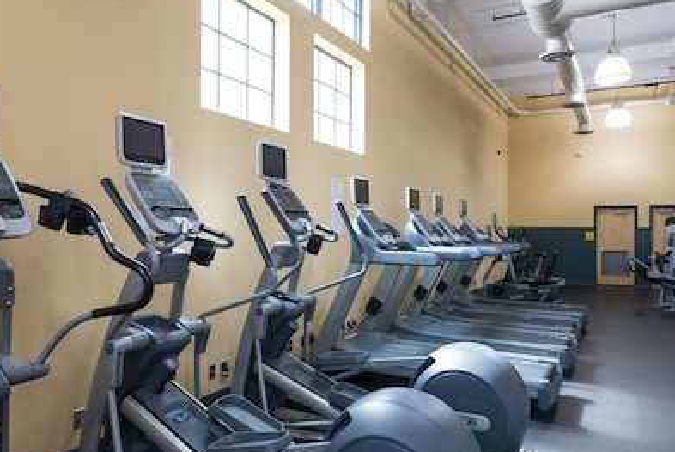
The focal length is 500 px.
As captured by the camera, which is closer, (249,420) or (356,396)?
(249,420)

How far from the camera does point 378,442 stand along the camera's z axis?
5.85 ft

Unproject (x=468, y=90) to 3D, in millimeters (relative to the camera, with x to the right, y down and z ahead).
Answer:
(2450, -2532, 9026)

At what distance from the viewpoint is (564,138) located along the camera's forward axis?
11405mm

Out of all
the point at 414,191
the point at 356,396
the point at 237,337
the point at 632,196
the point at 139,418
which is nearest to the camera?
the point at 139,418

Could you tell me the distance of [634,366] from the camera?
4797 millimetres

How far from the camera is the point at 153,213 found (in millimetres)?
2318

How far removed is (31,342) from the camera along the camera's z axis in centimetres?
261

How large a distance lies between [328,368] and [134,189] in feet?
6.78

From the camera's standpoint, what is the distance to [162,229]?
230 centimetres

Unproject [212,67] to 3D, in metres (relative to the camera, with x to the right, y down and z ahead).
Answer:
(-0.96, -1.22, 3.88)

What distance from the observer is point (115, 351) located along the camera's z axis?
2.16 metres

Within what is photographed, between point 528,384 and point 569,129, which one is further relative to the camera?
point 569,129

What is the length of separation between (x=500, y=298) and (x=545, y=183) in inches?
190

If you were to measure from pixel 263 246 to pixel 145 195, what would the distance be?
77 centimetres

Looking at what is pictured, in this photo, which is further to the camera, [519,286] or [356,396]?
[519,286]

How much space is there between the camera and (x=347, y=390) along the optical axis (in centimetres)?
325

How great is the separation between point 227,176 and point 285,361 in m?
1.40

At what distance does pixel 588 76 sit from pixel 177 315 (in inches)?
397

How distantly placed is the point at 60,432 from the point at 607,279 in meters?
11.2

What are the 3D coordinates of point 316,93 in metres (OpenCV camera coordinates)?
(-0.20, -1.36, 5.09)

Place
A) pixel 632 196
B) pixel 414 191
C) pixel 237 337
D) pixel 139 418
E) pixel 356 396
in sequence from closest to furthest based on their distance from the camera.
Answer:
pixel 139 418, pixel 356 396, pixel 237 337, pixel 414 191, pixel 632 196

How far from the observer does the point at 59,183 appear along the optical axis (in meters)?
2.70
